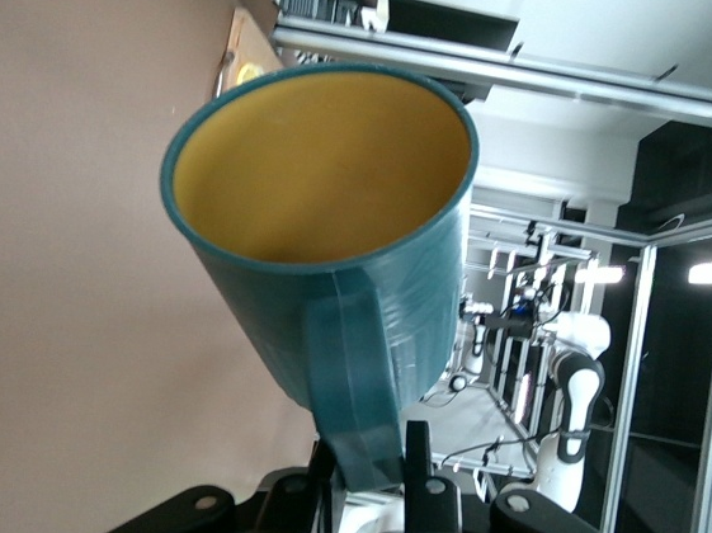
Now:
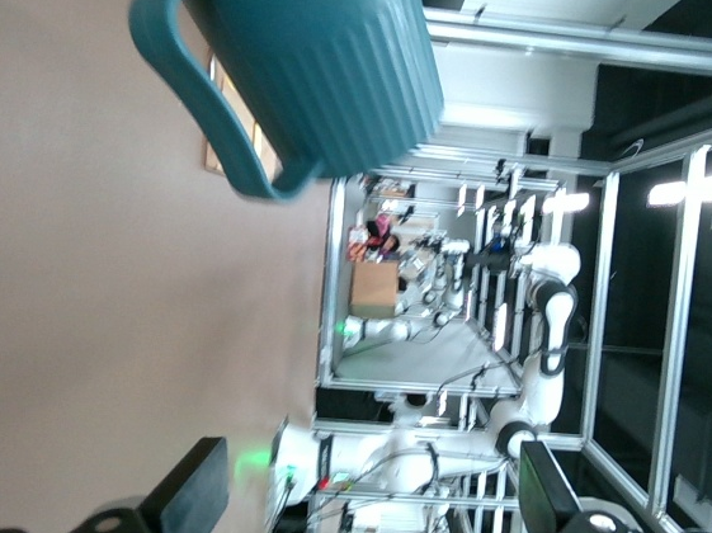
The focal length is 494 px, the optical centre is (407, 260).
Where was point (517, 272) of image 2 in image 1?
[539, 339]
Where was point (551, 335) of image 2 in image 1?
[572, 415]
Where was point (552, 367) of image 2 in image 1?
[572, 451]
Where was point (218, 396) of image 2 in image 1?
[185, 443]
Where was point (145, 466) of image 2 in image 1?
[62, 523]
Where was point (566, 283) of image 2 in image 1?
[594, 357]
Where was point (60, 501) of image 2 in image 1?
out of view
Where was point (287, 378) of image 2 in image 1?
[280, 430]
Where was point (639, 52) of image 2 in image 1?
[689, 107]
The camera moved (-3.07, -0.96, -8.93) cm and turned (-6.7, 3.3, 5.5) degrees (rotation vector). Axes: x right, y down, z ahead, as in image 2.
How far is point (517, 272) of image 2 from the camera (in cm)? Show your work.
In image 1: (539, 339)
Lens distortion: small
Corrected for the turn = (539, 339) rotated by (6.7, -3.3, -5.5) degrees = (512, 269)
Parallax in x = 512 − 517 = -5 px, too small to triangulate
Depth by eye ≈ 130.0 cm
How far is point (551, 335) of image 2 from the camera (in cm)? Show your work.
In image 1: (572, 415)
Lens distortion: small
Corrected for the turn = (572, 415) rotated by (6.7, -3.3, -5.5) degrees = (548, 337)
Parallax in x = 548 − 551 = -3 px, too small to triangulate
Depth by eye ≈ 121.5 cm
